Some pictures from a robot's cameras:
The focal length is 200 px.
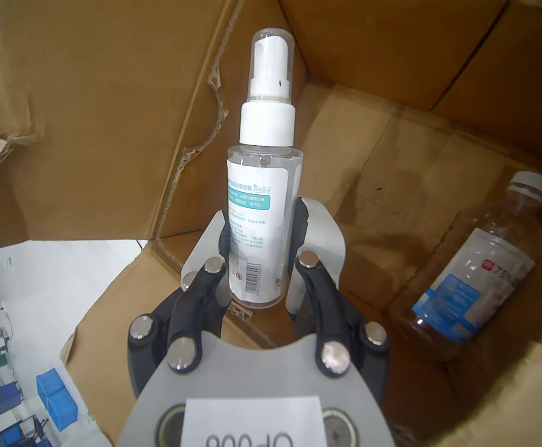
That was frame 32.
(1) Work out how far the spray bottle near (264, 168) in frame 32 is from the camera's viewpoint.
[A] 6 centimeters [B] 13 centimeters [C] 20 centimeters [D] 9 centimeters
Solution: D
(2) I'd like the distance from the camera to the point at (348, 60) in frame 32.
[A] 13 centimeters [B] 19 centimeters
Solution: B
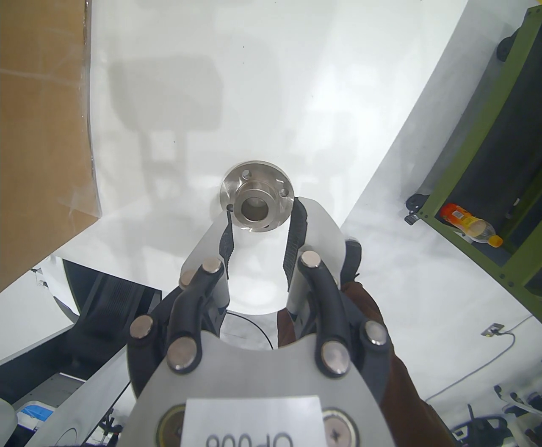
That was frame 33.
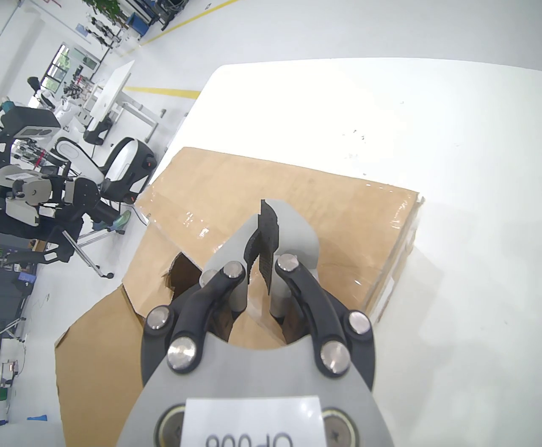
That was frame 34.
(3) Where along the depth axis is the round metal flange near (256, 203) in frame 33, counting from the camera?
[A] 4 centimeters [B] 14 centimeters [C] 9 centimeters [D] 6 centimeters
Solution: B
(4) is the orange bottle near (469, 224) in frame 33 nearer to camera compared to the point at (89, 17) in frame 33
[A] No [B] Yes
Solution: A
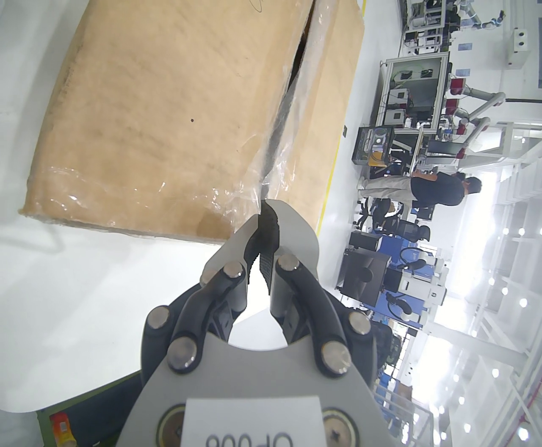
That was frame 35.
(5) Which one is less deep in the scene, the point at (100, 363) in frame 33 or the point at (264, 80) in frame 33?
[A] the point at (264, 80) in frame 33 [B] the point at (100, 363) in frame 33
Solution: A
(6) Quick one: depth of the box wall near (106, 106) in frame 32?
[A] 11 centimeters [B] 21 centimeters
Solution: A
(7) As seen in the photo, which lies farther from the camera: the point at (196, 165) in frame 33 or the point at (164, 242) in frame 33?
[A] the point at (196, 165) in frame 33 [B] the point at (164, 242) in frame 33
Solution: B
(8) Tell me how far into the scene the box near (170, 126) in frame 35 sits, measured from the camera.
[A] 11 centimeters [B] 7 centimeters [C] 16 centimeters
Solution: A
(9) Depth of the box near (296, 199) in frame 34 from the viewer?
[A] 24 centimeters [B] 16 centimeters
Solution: B
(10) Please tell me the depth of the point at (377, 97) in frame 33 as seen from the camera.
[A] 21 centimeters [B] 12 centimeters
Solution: B
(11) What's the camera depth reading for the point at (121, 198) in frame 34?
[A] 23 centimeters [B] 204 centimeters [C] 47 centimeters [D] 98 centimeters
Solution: B
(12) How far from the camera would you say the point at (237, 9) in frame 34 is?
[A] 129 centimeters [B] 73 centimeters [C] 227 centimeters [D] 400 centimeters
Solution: C
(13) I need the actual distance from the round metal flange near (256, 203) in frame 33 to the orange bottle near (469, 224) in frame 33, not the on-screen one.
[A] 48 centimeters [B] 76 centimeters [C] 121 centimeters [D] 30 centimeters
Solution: B
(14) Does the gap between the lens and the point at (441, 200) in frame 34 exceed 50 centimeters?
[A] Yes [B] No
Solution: B
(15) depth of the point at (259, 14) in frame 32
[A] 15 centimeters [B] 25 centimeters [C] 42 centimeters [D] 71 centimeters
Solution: A
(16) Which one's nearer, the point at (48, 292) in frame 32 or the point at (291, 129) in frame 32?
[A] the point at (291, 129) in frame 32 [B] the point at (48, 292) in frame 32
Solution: A
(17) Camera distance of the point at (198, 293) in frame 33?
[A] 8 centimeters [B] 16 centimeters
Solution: A
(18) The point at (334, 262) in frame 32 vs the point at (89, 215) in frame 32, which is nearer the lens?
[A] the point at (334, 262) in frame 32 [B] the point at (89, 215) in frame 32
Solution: A
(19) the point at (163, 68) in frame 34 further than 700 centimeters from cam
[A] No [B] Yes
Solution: A
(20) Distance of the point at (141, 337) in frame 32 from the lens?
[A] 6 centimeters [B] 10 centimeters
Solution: A
